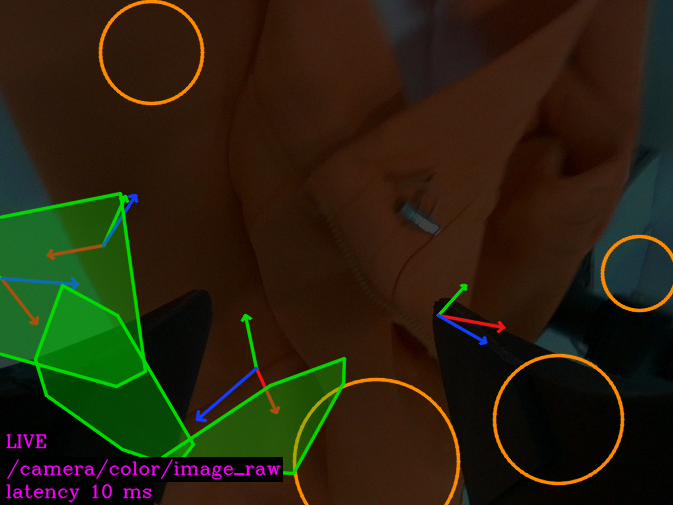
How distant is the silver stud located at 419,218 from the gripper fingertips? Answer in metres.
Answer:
It's 0.067m.
